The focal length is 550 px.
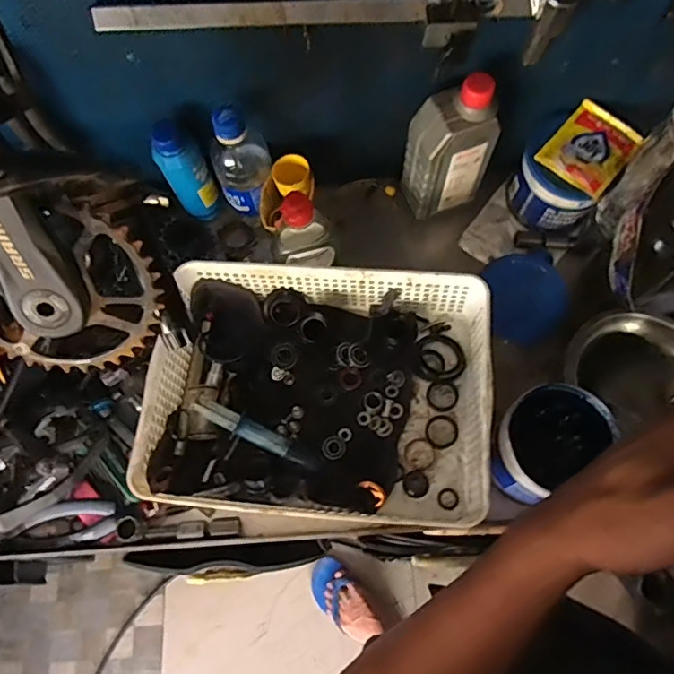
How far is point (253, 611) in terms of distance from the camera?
52.05 inches

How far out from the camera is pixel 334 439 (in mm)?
580

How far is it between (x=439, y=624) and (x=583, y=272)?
0.49 m

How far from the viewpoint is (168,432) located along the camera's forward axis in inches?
22.10

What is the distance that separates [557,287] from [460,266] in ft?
0.43

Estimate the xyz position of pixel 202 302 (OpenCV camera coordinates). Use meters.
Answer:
(-0.153, -0.039, 0.624)

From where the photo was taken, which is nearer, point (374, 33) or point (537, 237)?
point (374, 33)

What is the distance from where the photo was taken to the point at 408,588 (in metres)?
1.28

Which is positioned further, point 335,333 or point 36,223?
point 335,333

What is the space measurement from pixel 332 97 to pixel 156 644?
128.7cm

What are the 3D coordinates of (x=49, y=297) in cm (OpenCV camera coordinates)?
(-18.3, -2.5, 35.0)

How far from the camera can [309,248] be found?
1.880 ft

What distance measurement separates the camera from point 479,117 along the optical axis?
1.758ft

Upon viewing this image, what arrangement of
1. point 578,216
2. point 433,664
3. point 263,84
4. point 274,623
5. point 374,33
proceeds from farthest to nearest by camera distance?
point 274,623 → point 578,216 → point 263,84 → point 374,33 → point 433,664

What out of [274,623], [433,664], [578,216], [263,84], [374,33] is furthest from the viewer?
[274,623]

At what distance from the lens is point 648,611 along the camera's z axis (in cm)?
119.3

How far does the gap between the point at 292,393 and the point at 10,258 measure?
0.33m

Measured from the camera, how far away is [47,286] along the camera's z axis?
346 mm

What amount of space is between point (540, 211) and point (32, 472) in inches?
23.01

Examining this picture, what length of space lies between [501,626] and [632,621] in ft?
3.74

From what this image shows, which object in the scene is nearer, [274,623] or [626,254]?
[626,254]

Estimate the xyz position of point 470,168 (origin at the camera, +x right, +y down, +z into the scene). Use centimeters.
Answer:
(14.6, -18.4, 60.1)

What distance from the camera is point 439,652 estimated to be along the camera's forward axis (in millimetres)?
296
